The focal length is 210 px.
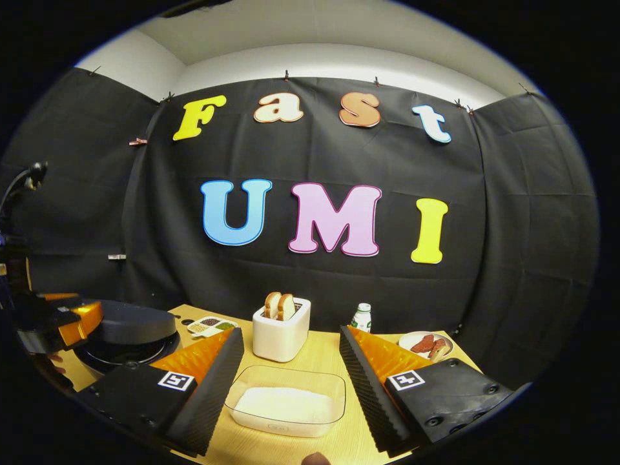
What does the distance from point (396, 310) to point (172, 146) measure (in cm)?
139.3

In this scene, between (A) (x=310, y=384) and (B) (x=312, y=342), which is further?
(B) (x=312, y=342)

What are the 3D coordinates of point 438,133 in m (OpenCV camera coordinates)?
(0.710, -0.608, 0.834)

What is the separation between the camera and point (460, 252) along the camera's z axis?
2.651 feet

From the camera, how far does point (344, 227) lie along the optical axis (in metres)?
0.839

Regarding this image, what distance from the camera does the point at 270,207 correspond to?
844mm

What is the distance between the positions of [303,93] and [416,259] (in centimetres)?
107.9

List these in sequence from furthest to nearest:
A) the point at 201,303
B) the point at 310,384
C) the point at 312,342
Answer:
the point at 201,303 > the point at 312,342 > the point at 310,384

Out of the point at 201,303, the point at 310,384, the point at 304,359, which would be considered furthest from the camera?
the point at 201,303

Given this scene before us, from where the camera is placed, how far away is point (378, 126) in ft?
2.793

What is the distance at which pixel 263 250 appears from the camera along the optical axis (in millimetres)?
842

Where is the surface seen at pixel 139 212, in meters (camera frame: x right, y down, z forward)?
(-0.790, -0.114, 0.721)

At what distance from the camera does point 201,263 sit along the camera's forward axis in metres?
0.812

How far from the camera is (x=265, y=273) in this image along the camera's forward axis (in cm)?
83.9

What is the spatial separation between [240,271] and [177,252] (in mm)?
302

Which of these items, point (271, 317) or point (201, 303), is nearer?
point (271, 317)

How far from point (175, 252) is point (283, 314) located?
590 mm

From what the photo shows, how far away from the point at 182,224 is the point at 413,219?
1020mm

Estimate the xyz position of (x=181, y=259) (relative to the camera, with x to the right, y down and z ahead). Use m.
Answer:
(-0.561, 0.131, 0.771)

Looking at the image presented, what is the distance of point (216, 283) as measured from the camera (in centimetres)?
82.8

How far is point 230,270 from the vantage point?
2.757ft

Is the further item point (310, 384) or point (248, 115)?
point (248, 115)

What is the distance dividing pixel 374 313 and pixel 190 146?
4.055 feet
